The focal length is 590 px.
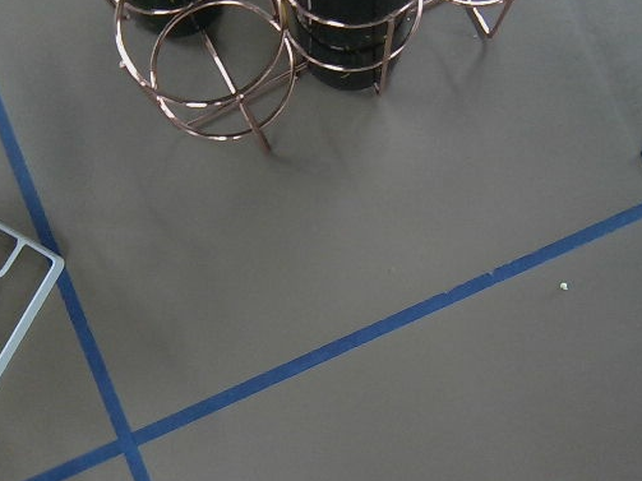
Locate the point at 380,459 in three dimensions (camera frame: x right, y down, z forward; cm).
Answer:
(4.0, 14.6, 39.0)

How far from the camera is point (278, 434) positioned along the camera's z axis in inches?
15.52

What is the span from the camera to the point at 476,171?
0.408 m

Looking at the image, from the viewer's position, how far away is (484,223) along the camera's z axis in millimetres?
404

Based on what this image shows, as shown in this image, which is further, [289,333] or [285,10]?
[289,333]

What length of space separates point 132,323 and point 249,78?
0.187m

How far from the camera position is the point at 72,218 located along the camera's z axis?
0.413 m

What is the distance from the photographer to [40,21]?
42.9 centimetres

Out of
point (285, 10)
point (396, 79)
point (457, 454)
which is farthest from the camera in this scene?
point (396, 79)

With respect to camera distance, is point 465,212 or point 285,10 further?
point 465,212

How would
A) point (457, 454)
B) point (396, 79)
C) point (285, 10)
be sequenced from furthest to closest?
point (396, 79), point (457, 454), point (285, 10)

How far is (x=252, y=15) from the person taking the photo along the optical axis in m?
0.425

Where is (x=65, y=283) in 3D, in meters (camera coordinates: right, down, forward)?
(-0.173, 0.030, 0.409)

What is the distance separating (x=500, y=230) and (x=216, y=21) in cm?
24.7

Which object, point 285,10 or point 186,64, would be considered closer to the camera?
point 285,10

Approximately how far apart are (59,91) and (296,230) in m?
0.193

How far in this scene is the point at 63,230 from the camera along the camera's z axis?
413 millimetres

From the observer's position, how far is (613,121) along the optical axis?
0.409 m

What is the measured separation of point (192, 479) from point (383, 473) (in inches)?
4.99

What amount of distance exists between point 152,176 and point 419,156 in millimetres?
185

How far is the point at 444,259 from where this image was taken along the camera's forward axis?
0.402 meters

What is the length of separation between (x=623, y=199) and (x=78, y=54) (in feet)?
1.289

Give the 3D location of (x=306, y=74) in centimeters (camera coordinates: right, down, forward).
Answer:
(-1.0, -11.6, 41.9)
